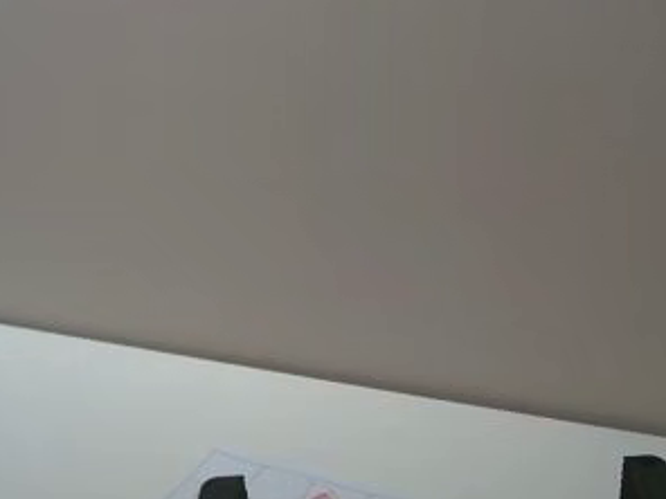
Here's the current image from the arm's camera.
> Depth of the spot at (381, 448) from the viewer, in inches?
Approx. 23.9 inches
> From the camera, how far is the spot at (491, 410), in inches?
Approx. 25.4 inches
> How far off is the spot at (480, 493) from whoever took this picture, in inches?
Approx. 22.0 inches
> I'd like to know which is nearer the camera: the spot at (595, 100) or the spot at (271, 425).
The spot at (595, 100)
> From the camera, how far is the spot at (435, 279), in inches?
Approx. 25.0 inches
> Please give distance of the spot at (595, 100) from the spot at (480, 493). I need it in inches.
Approx. 10.3 inches
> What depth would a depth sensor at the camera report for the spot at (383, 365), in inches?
Approx. 26.6 inches
